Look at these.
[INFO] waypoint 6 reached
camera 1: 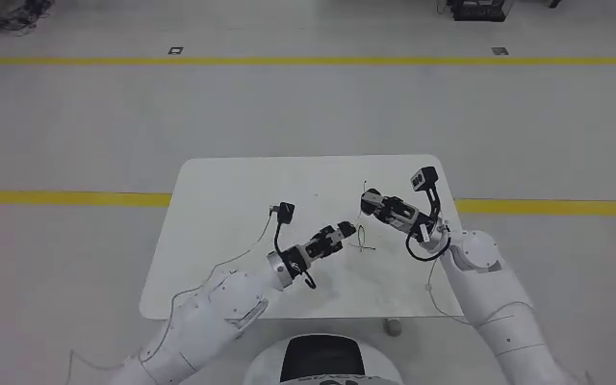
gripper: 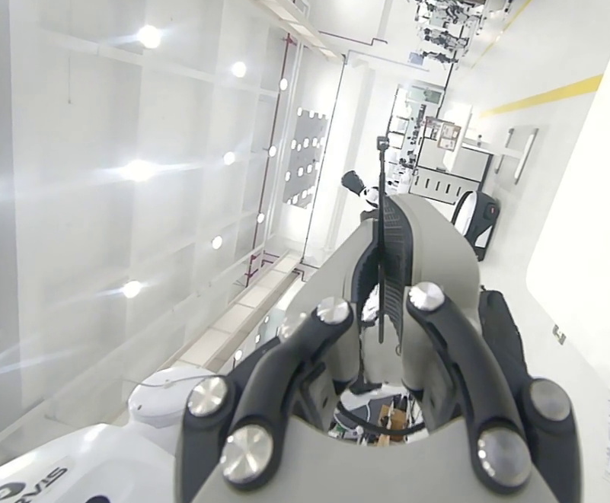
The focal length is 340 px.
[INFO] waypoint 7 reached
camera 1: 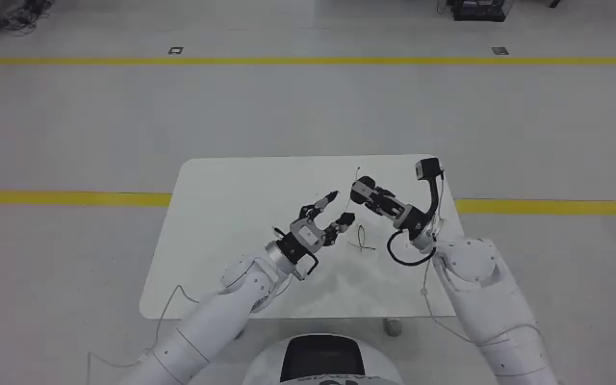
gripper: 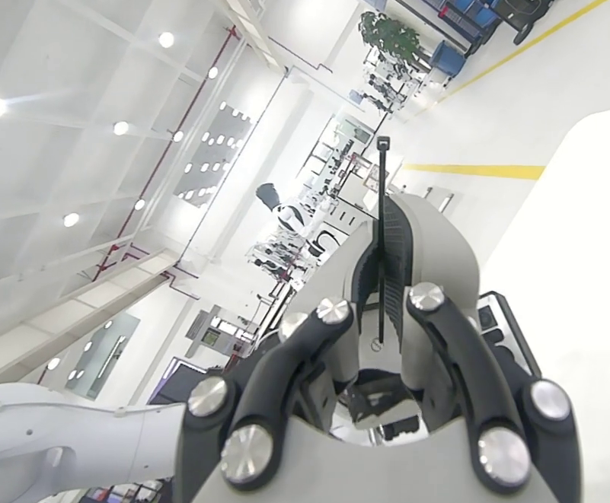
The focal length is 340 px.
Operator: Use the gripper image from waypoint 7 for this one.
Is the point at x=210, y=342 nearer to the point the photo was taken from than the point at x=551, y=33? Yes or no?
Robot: no
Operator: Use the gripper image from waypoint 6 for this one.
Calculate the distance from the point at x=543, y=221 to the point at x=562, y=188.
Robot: About 1.71 meters apart.
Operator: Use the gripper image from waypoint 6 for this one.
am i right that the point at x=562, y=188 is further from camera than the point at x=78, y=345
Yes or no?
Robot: no
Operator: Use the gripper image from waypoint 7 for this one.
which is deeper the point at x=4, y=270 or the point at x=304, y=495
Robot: The point at x=4, y=270 is the farther one.
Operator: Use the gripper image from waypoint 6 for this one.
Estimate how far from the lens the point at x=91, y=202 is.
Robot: It's 5.19 meters away.
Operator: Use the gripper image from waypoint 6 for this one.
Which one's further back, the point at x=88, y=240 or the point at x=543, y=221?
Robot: The point at x=88, y=240, by depth.
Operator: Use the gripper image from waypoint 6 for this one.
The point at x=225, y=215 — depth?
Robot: Depth: 7.52 meters.
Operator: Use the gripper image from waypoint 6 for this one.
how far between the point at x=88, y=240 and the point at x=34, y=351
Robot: Best guess: 1.43 meters.
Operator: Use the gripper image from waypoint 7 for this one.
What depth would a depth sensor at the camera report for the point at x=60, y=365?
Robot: The camera is 6.91 meters from the point at x=60, y=365.
